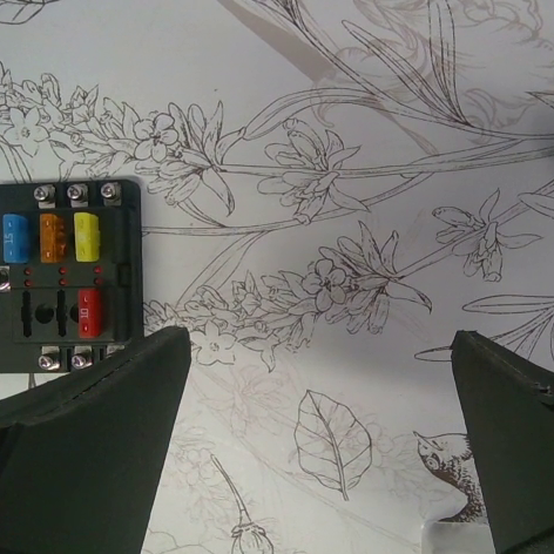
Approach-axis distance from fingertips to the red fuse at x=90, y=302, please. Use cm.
2.8 cm

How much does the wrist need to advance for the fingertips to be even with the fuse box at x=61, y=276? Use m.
0.041 m

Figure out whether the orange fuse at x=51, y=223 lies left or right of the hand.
left

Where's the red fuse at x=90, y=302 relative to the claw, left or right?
left

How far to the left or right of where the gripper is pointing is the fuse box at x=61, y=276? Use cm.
left 10.4 cm

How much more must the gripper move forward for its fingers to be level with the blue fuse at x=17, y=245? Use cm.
4.6 cm

